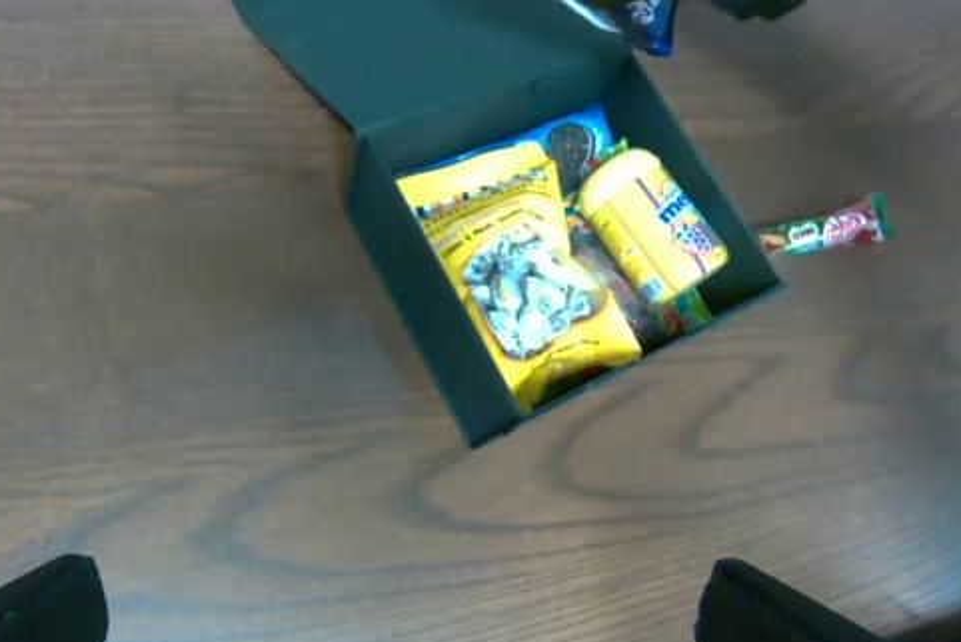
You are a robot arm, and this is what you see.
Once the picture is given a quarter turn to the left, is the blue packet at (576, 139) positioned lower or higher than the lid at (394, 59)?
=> higher
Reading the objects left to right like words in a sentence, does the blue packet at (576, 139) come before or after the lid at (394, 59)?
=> after
